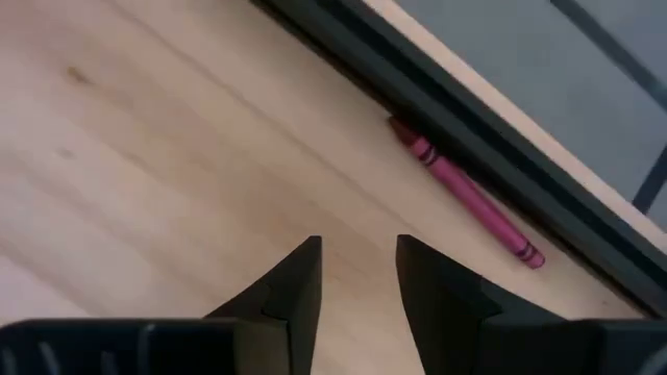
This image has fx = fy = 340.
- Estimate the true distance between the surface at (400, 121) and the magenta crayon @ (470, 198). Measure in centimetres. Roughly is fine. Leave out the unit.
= 5
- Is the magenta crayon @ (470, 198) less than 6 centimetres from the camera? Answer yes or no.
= No
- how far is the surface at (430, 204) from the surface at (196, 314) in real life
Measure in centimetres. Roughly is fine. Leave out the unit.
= 11
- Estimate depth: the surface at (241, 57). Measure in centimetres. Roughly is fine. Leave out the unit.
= 14
